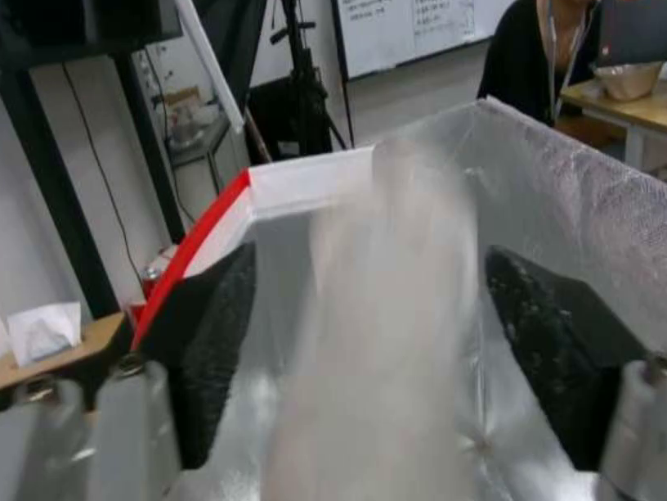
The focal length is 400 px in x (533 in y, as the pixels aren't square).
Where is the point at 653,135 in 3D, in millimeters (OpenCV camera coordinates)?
(841, -226, 1019)

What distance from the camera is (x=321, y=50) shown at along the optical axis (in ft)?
7.756

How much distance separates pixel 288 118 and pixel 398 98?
0.730 metres

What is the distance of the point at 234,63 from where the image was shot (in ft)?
3.637

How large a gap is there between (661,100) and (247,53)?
1180 millimetres

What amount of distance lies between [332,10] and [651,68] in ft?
5.135

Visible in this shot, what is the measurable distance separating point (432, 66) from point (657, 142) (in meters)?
1.657

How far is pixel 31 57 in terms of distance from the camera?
0.713 meters

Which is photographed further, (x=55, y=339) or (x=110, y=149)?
(x=110, y=149)

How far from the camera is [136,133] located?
49.92 inches

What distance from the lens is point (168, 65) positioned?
2.058 metres

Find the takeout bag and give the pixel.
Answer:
(599, 226)

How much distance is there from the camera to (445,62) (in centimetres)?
253.8

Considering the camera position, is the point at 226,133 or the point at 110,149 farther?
the point at 226,133

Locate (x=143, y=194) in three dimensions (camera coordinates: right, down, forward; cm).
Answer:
(-61.0, -13.5, 127.1)

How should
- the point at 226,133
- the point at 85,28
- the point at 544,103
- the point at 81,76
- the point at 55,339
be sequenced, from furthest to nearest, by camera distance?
the point at 226,133 → the point at 544,103 → the point at 81,76 → the point at 85,28 → the point at 55,339

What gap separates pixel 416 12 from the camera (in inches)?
88.53

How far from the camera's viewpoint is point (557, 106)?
1336mm
